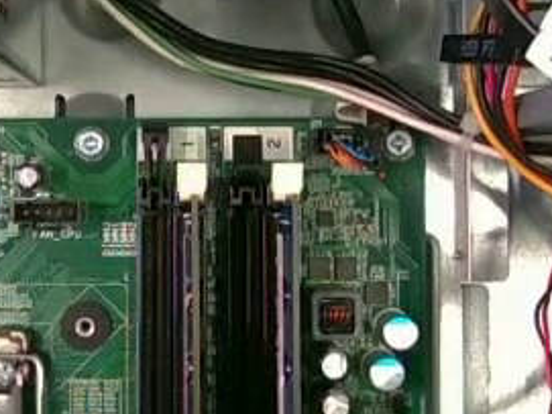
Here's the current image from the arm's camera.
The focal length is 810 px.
Estimate depth: the surface at [3, 308].
A) 19 cm B) 39 cm
-> A) 19 cm
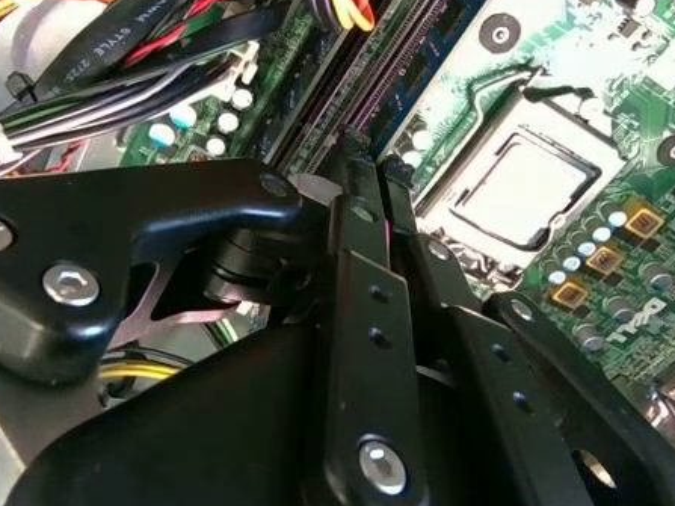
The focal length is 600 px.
Estimate depth: the surface at [30, 154].
A) 24 cm B) 4 cm C) 13 cm D) 7 cm
-> C) 13 cm
